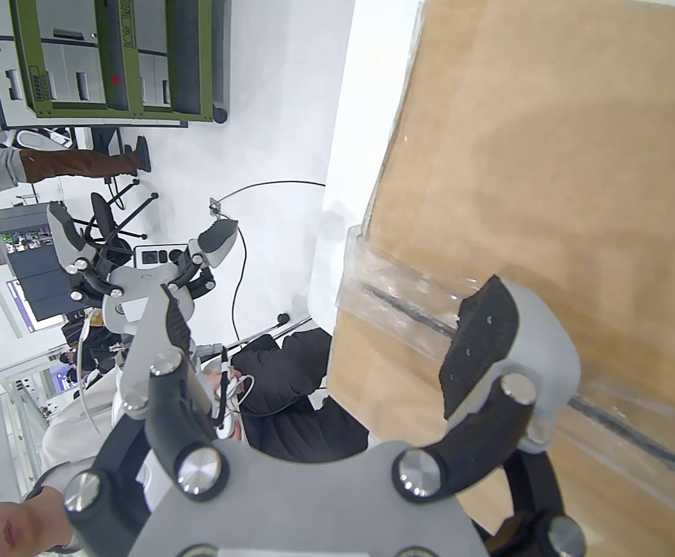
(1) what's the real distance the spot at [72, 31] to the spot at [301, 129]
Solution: 1021 mm
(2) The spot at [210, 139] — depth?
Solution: 1567 mm
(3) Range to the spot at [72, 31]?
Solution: 994 mm
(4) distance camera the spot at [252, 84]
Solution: 1234 mm
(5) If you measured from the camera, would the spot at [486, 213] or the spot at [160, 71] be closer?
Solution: the spot at [486, 213]
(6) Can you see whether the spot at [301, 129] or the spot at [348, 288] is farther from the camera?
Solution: the spot at [301, 129]
